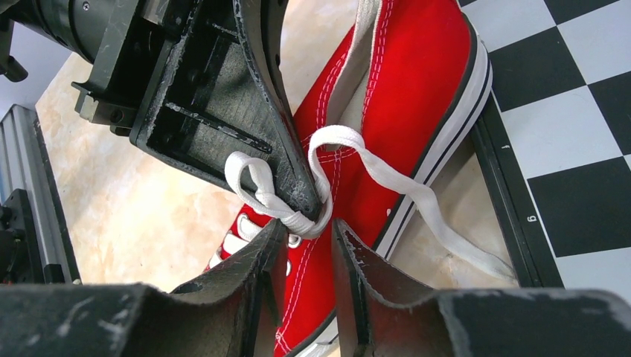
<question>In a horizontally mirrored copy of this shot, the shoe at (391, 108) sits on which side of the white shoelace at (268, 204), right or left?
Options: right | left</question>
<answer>left</answer>
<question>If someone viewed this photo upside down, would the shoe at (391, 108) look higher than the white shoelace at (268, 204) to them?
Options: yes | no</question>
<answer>no</answer>
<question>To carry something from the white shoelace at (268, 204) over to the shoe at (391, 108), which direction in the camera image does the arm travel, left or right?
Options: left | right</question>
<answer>right</answer>
